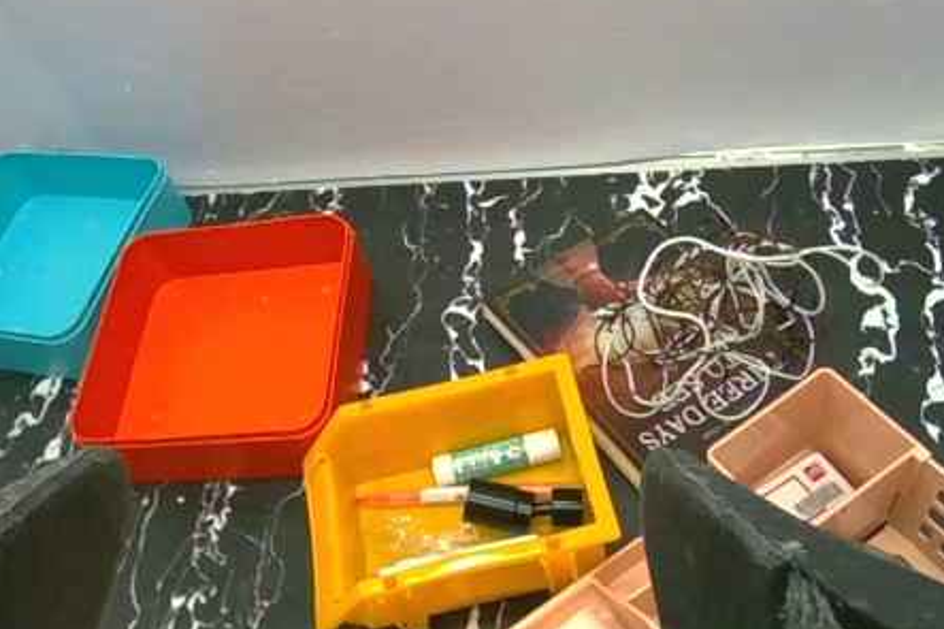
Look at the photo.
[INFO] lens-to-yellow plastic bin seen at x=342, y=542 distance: 55.8 centimetres
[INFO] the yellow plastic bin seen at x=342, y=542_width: 12.9 centimetres
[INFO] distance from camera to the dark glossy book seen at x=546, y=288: 65.7 centimetres
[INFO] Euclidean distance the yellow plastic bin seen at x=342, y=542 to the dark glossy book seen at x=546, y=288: 23.3 centimetres
